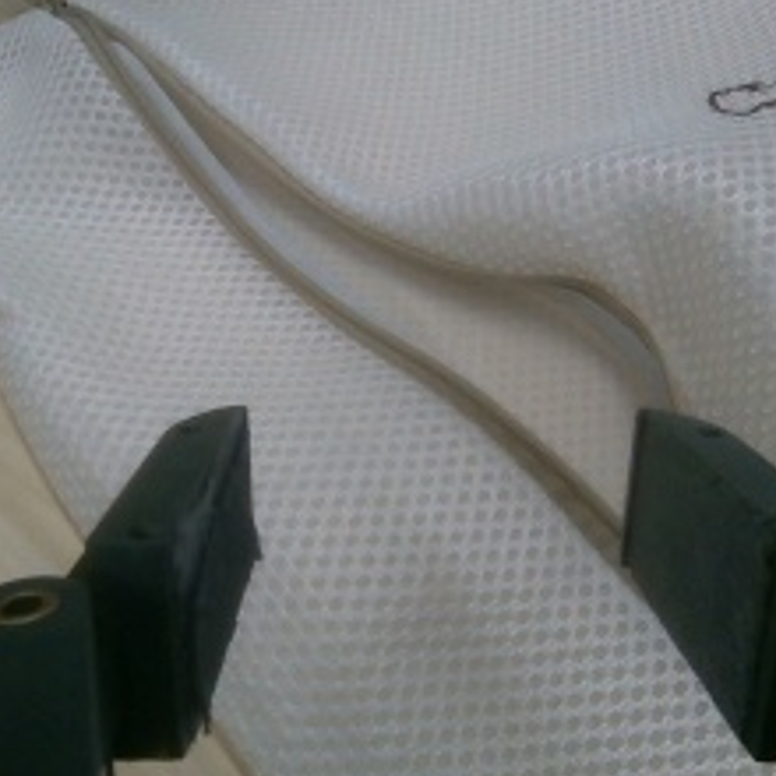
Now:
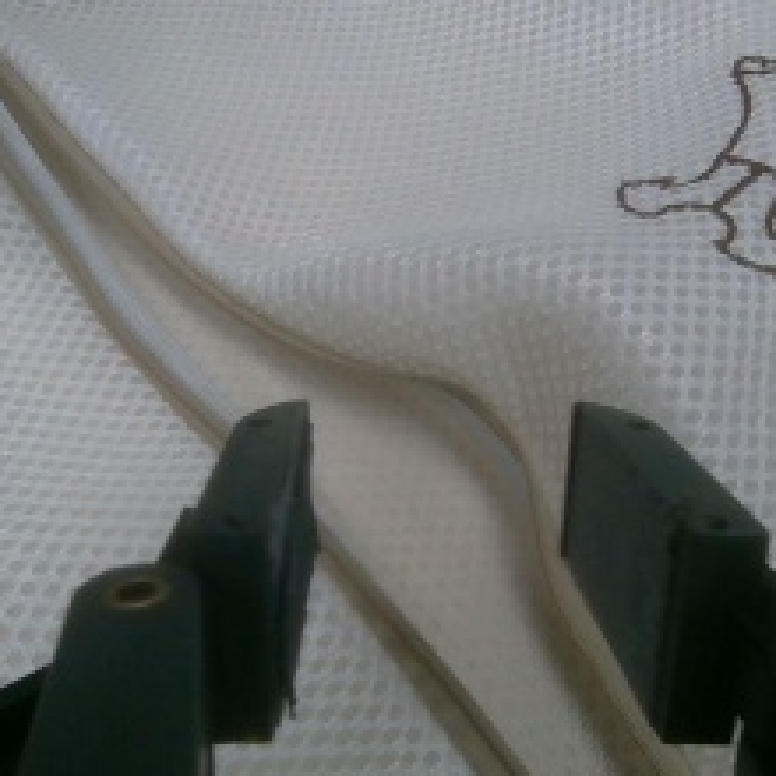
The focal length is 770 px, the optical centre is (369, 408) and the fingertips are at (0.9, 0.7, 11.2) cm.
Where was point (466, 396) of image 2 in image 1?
[591, 289]
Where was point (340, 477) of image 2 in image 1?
[483, 374]
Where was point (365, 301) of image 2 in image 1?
[496, 213]
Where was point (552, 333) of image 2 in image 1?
[673, 219]
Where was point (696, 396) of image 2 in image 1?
out of view
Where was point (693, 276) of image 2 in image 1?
out of view
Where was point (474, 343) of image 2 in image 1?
[601, 238]
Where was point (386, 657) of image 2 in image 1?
[554, 508]
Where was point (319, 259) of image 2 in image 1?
[447, 184]
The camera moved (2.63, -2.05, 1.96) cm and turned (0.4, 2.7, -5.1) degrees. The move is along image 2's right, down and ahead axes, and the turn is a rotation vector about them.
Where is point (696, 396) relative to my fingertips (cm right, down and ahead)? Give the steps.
Match in image 1: out of view, so can't triangulate
Depth by eye ≈ 12.3 cm
Right of the camera = (x - centre x) * depth / focal length = (696 - 369) * 12.3 / 770 = 5.2 cm
Down from the camera = (y - centre y) * depth / focal length = (396 - 408) * 12.3 / 770 = -0.2 cm
Offset = (right, down, depth) - fingertips = (5.2, -0.2, 12.3) - (0.9, 0.7, 11.2) = (4.3, -0.9, 1.1) cm
Between the fingers? maybe
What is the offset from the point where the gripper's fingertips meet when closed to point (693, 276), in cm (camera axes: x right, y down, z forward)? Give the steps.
Match in image 1: out of view, so can't triangulate
Depth by eye ≈ 14.6 cm
Right of the camera = (x - centre x) * depth / focal length = (693 - 369) * 14.6 / 770 = 6.1 cm
Down from the camera = (y - centre y) * depth / focal length = (276 - 408) * 14.6 / 770 = -2.5 cm
Offset = (right, down, depth) - fingertips = (6.1, -2.5, 14.6) - (0.9, 0.7, 11.2) = (5.2, -3.2, 3.4) cm
Between the fingers? no
